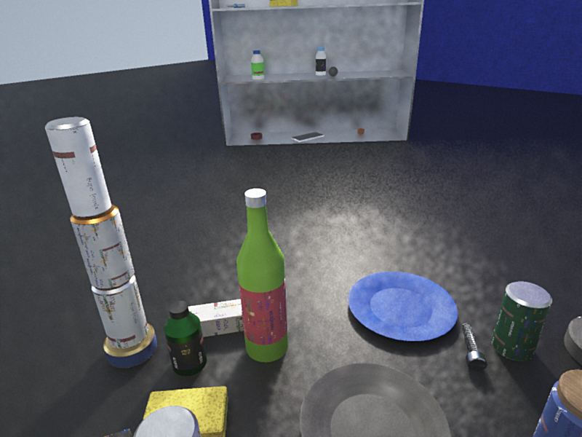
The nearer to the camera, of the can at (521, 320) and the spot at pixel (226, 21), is the can at (521, 320).
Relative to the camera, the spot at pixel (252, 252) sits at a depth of 23.5 inches.
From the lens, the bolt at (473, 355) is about 25.5 inches away.
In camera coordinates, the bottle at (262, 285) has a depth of 24.0 inches.
